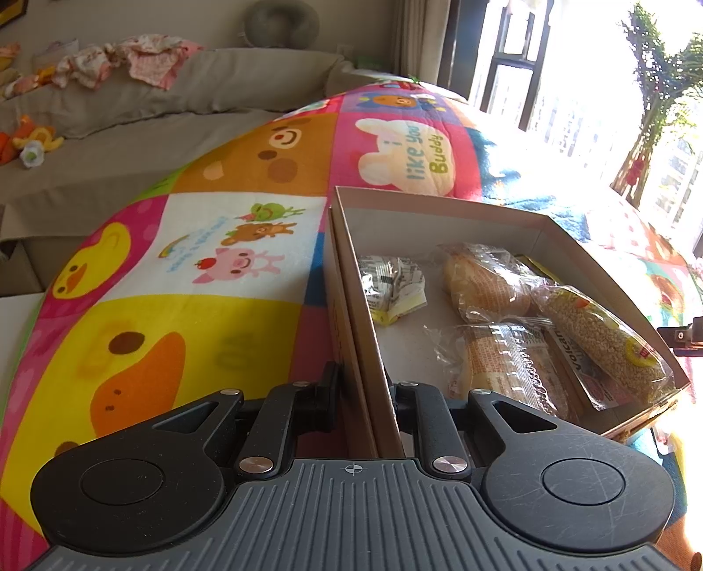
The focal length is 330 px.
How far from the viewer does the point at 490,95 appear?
293.3cm

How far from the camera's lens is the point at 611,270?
14.33 inches

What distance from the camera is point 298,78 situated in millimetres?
1095

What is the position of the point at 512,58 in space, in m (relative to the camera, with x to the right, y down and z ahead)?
(1.536, -2.293, 2.376)

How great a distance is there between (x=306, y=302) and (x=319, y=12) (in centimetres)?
150.7

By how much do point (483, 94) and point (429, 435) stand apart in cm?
388.1

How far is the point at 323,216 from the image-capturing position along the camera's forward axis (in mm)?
329

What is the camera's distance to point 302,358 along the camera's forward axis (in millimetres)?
186

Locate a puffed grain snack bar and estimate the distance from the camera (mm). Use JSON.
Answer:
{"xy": [602, 338], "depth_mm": 146}

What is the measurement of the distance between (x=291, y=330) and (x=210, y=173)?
0.279m

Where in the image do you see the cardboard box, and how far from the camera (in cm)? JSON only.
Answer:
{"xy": [365, 334], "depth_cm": 11.4}

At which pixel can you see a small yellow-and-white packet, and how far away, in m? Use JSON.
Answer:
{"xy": [391, 286], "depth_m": 0.213}

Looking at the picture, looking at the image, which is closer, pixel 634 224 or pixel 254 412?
pixel 254 412

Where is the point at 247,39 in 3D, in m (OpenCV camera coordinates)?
(-0.461, -1.064, 1.034)

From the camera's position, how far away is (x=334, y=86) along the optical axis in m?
1.042

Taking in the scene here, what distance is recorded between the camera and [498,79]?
2.744 m

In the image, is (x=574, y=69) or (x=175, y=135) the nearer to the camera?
(x=175, y=135)

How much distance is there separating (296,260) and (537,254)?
0.211 metres

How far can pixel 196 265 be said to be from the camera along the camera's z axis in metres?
0.250

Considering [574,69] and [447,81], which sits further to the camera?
[574,69]
